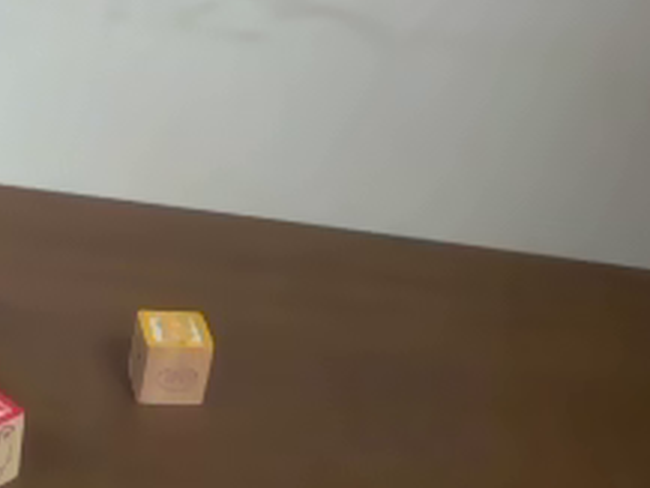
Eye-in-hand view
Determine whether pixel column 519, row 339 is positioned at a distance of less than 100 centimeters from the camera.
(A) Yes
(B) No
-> A
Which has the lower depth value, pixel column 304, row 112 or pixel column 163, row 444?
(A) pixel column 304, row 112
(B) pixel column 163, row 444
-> B
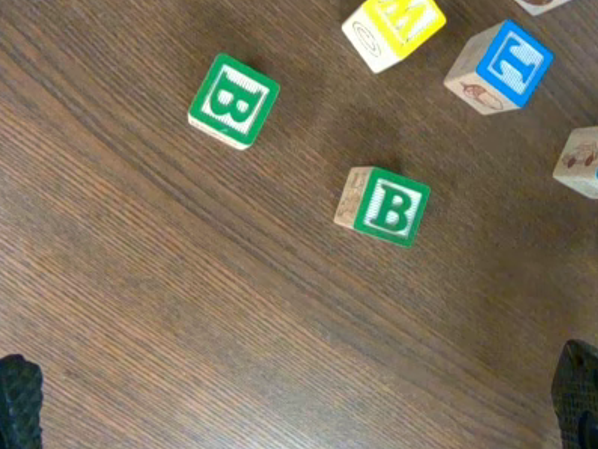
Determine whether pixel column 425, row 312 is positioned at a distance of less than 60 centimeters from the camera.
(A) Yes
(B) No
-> A
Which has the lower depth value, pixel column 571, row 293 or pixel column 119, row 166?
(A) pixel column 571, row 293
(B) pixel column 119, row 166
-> B
